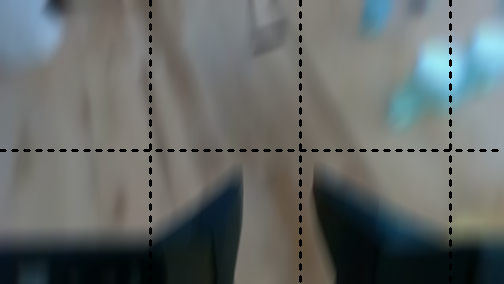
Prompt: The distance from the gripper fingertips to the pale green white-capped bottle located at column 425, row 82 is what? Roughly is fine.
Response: 121 millimetres

